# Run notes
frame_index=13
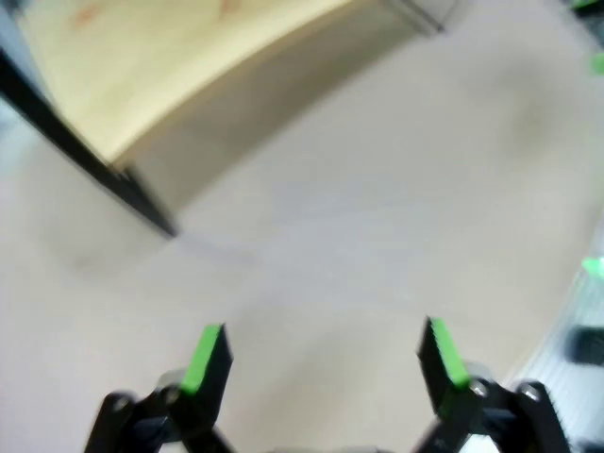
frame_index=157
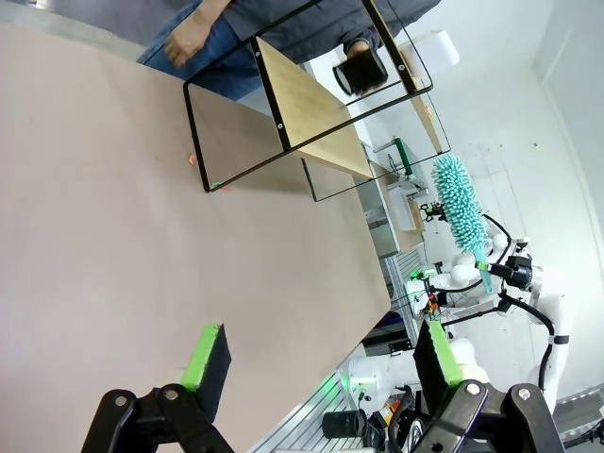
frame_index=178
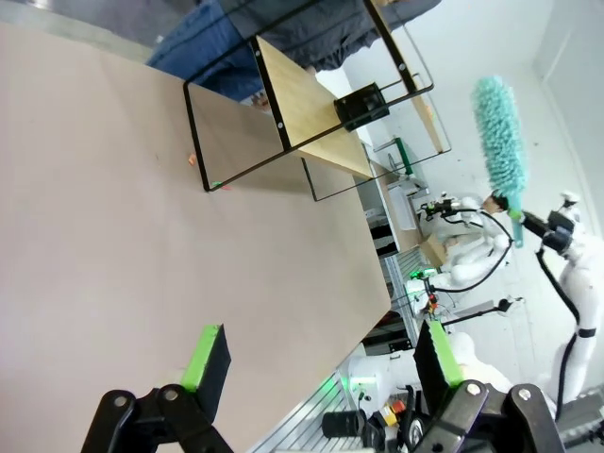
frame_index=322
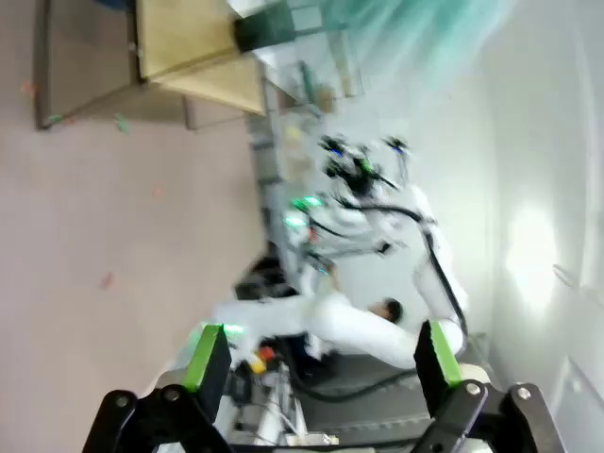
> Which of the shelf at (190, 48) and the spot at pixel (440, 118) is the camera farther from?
The spot at pixel (440, 118)
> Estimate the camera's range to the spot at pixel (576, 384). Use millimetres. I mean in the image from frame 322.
Approximately 2212 mm
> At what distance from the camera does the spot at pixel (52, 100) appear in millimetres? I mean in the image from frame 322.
Approximately 313 mm
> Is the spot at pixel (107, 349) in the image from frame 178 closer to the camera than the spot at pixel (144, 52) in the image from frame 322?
No
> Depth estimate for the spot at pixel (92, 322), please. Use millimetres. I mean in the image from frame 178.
Approximately 299 mm
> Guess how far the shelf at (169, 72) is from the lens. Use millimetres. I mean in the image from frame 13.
Approximately 158 mm
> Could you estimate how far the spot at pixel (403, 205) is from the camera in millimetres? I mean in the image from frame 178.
Approximately 3052 mm
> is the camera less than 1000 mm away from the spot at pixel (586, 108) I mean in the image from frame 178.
No
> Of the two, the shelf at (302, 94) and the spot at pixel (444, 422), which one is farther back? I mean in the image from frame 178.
The shelf at (302, 94)
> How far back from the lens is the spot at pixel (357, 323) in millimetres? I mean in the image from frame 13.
Approximately 332 mm
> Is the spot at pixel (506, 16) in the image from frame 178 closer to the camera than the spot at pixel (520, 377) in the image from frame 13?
No
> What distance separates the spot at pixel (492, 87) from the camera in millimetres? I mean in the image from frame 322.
Approximately 3104 mm
